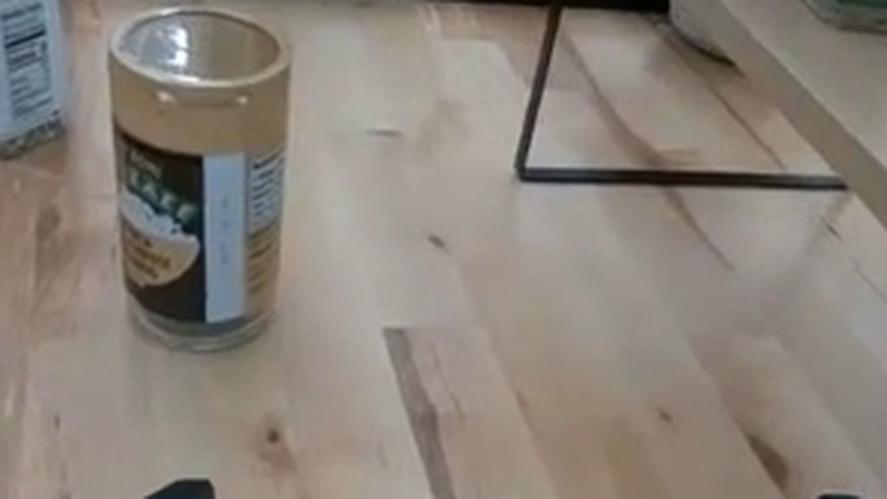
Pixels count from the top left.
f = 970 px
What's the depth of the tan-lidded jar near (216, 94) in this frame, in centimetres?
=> 29.9 cm
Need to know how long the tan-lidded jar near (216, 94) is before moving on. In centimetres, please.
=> 12.0 cm
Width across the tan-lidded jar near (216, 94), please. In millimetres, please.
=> 55 mm
